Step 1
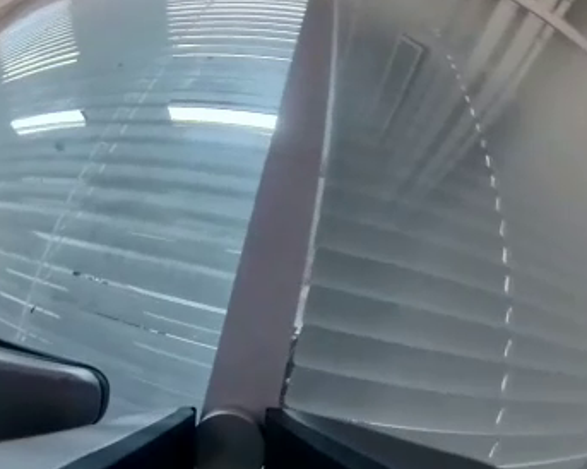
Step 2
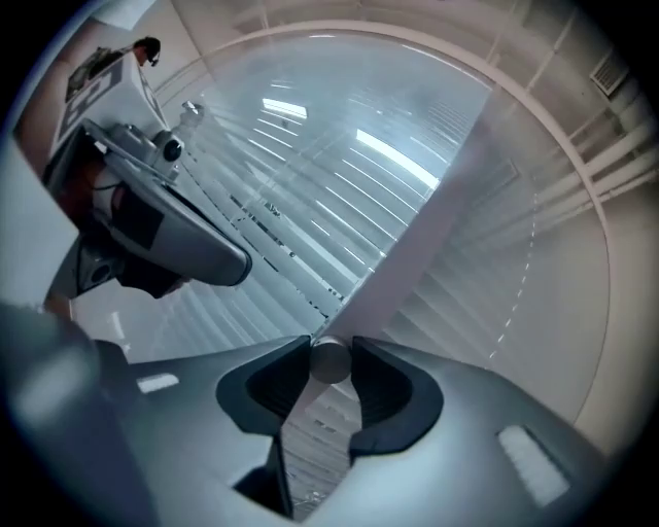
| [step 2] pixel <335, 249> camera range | 17 cm |
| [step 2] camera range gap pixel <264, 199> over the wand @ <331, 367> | 10 cm |
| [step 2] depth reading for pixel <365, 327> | 10 cm |
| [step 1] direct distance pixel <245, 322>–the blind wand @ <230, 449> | 5 cm |
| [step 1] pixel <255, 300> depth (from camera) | 10 cm |
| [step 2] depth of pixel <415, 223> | 11 cm |
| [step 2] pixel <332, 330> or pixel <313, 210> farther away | pixel <313, 210> |
